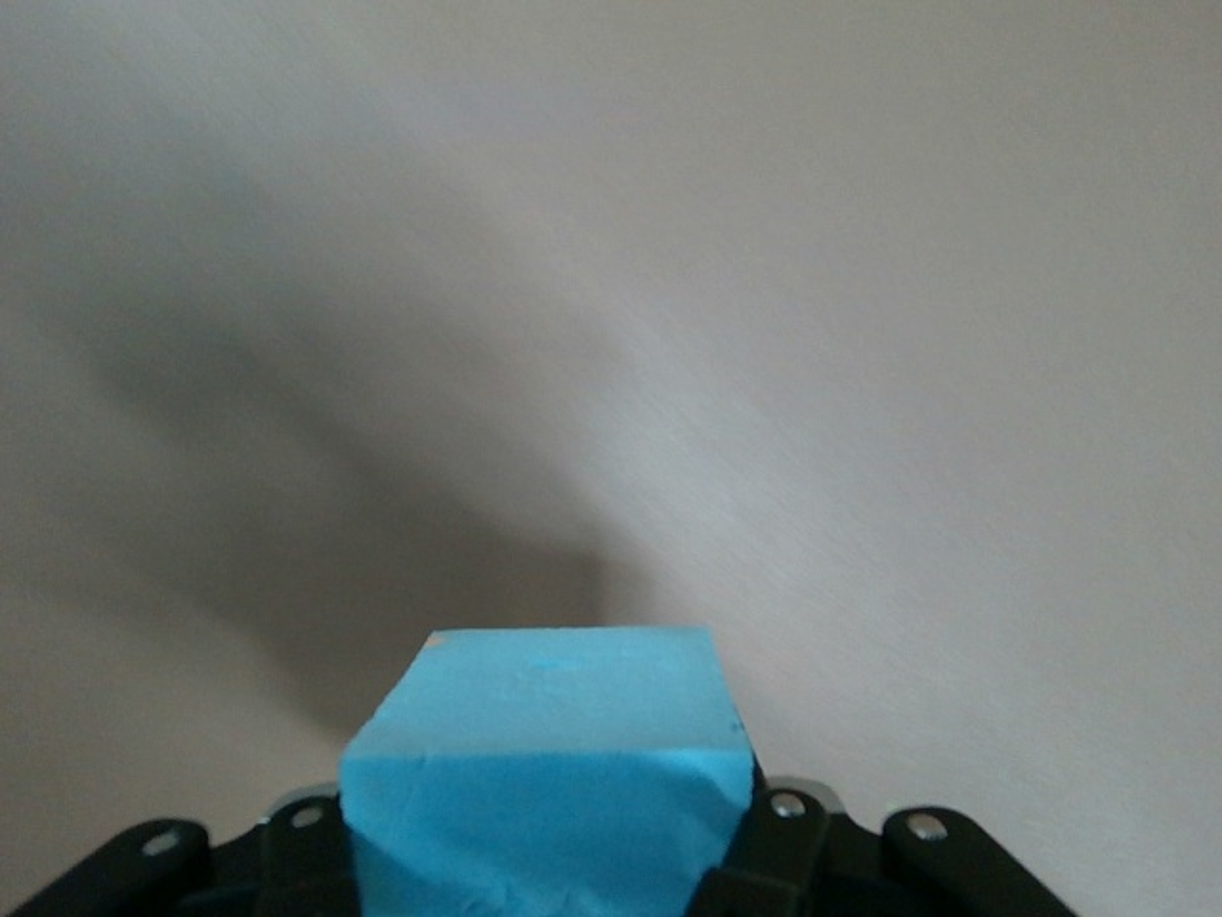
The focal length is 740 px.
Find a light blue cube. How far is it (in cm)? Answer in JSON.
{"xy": [541, 772], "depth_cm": 11.1}
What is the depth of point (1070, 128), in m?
0.208
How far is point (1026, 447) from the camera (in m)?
0.215
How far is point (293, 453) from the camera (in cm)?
19.1
